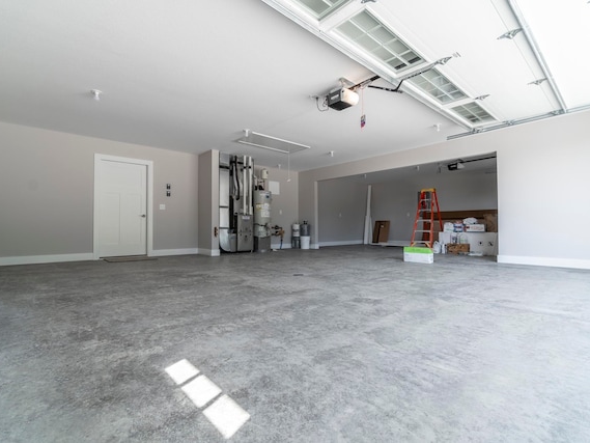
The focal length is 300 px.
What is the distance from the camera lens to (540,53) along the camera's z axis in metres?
3.18

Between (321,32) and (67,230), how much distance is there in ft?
20.9

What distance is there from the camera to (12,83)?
13.5 ft

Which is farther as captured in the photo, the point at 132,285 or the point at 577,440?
the point at 132,285

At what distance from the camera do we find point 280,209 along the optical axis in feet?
31.9

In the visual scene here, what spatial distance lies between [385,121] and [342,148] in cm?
194

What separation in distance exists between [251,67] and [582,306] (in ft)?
14.0

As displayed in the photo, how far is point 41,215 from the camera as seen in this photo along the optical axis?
6.01 m

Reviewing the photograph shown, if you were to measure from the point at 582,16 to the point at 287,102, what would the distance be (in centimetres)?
336

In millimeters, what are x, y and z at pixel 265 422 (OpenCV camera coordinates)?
(-109, 765, 1136)

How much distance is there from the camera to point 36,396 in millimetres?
1330

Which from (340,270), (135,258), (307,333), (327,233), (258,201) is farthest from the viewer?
(327,233)

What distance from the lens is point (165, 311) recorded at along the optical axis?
2.63 meters

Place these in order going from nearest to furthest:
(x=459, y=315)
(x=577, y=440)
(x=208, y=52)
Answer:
1. (x=577, y=440)
2. (x=459, y=315)
3. (x=208, y=52)

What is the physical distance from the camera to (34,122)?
5.65 meters

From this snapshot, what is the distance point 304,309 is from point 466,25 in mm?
3053

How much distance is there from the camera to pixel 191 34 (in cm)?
306

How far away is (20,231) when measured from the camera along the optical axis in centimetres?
579

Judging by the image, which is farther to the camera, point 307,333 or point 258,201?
point 258,201

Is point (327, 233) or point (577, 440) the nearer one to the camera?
point (577, 440)

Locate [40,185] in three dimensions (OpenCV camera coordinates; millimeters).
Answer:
(-5015, -717, 6001)

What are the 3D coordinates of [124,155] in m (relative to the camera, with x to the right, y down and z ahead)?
(-3.90, -1.53, 6.94)

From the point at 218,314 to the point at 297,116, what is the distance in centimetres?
385
